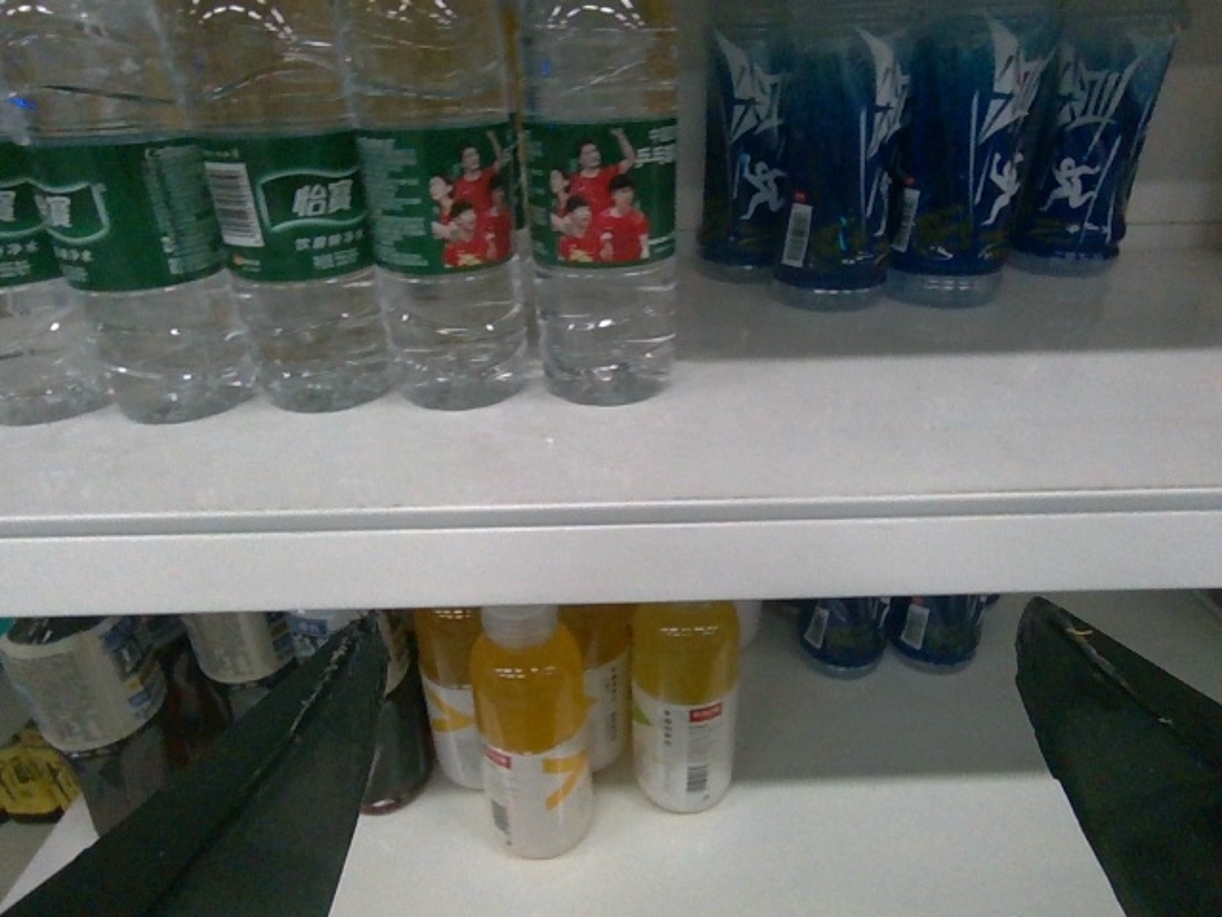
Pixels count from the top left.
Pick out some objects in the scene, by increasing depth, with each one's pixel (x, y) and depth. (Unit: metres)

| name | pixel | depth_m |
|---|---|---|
| clear plastic water bottle | [428, 90] | 0.277 |
| clear plastic water bottle | [600, 79] | 0.278 |
| clear plastic water bottle | [268, 107] | 0.281 |
| clear plastic water bottle | [130, 222] | 0.290 |
| clear plastic water bottle | [50, 369] | 0.333 |
| dark brown bottle | [94, 688] | 0.410 |
| orange juice bottle | [531, 705] | 0.412 |
| orange juice bottle | [686, 656] | 0.440 |
| orange juice bottle | [447, 637] | 0.450 |
| dark brown bottle | [247, 656] | 0.461 |
| orange juice bottle | [600, 631] | 0.468 |
| dark brown bottle | [197, 713] | 0.485 |
| dark brown bottle | [403, 753] | 0.488 |
| blue plastic bottle | [930, 633] | 0.591 |

